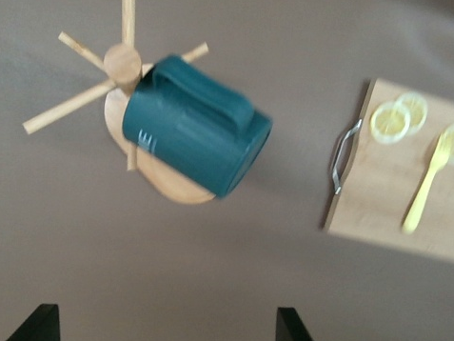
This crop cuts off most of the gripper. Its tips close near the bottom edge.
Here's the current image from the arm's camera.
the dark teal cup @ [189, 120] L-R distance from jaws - 0.01 metres right
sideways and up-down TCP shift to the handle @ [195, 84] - 0.01 metres right, 0.13 metres up
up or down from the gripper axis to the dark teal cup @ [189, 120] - up
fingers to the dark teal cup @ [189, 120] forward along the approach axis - 0.11 metres
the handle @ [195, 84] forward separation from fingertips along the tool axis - 0.10 metres
